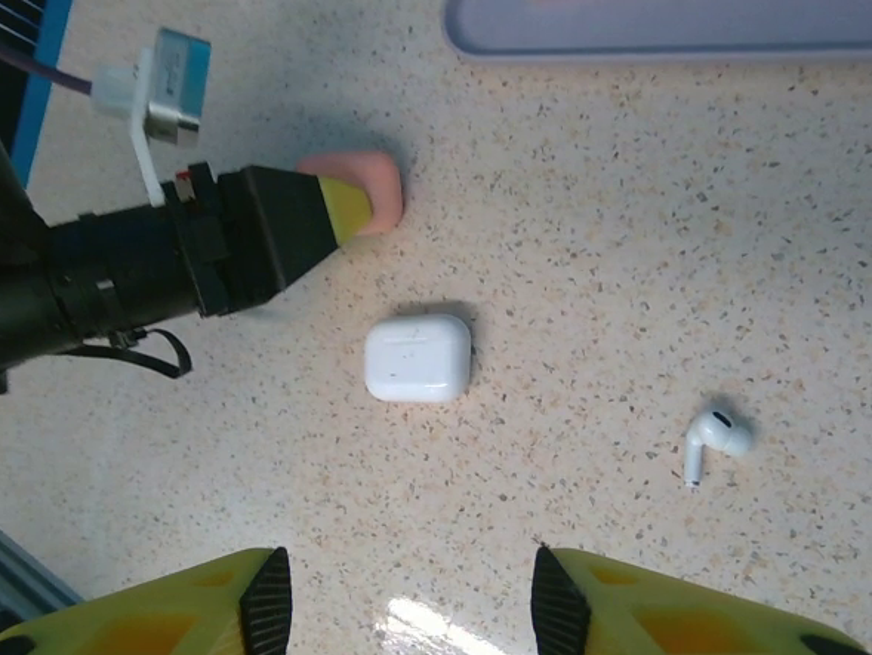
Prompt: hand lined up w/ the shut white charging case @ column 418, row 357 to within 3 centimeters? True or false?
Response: false

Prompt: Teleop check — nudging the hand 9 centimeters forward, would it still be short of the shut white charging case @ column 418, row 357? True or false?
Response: true

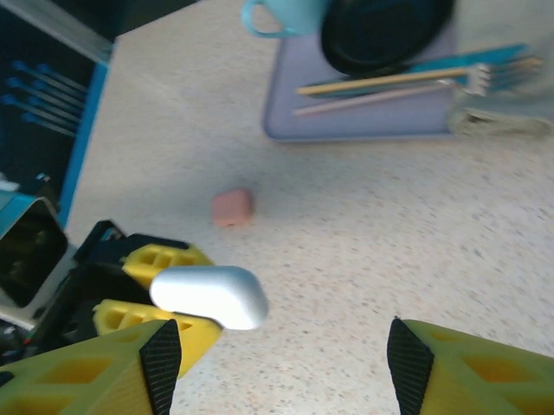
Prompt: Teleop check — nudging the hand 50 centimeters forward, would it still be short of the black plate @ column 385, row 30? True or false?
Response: false

